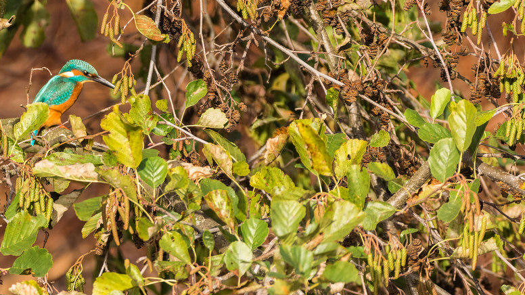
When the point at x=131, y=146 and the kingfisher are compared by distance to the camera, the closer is the point at x=131, y=146.
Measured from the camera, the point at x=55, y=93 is one hundred sixteen centimetres away.
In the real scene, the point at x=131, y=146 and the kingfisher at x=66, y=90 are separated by forty-seven centimetres, point to point.
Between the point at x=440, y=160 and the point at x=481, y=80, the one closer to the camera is the point at x=440, y=160.
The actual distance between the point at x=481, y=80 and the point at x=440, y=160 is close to twenty-one centimetres.
